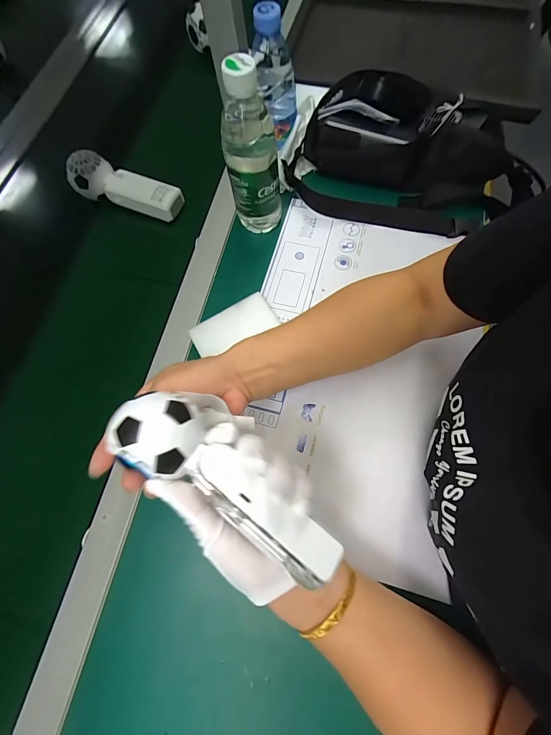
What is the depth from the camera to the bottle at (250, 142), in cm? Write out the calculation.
Edge pixels: (238, 52), (259, 233)
Physical size across the view ≈ 21.3 cm
Size in pixels = √((259 − 238)² + (233 − 52)²) = 182 px
Focal length ≈ 320 px
Depth = focal length × physical size / size in pixels = 320 × 21.3 / 182 = 37.5 cm
